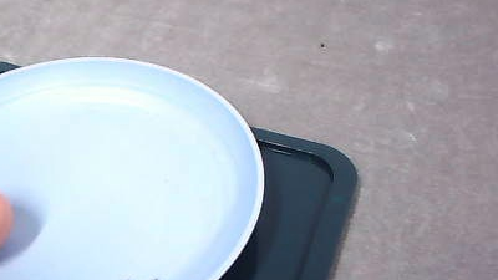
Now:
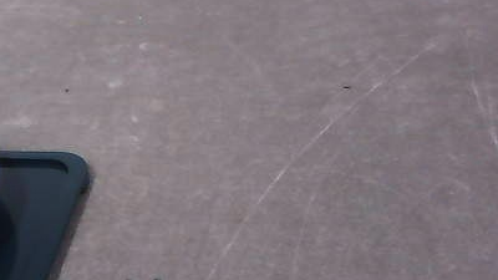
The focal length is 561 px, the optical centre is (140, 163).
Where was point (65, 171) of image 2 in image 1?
[329, 174]
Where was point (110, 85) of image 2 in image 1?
[377, 46]
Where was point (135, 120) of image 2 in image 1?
[411, 107]
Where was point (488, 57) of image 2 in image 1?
out of view
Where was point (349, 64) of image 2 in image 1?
out of view
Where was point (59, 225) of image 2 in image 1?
[324, 254]
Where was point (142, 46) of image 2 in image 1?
out of view
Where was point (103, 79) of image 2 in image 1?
[369, 35]
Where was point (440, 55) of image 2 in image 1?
out of view
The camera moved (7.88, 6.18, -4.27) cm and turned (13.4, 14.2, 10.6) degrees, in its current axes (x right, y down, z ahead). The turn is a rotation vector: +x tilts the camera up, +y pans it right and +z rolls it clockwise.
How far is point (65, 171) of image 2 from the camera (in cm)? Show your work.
Same point in image 1: (329, 174)
Lens distortion: small
With the camera's turn undone = (329, 174) rotated by (-13.4, -14.2, -10.6) degrees = (197, 282)
Disparity in x = 197 - 65 = 132 px
Pixels from centre = 197 - 140 = 57 px
Depth = (focal length * move right - pixels from centre * move ahead) / disparity = (561 * 7.88 - 57 * (-4.27)) / 132 = (4420.68 - (-243.39)) / 132 = 4664.07 / 132 = 35.3 cm
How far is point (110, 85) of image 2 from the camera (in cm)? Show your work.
Same point in image 1: (377, 46)
Lens distortion: small
With the camera's turn undone = (377, 46) rotated by (-13.4, -14.2, -10.6) degrees = (211, 156)
Disparity in x = 211 - 110 = 101 px
Pixels from centre = 211 - 140 = 71 px
Depth = (focal length * move right - pixels from centre * move ahead) / disparity = (561 * 7.88 - 71 * (-4.27)) / 101 = (4420.68 - (-303.17)) / 101 = 4723.85 / 101 = 46.8 cm
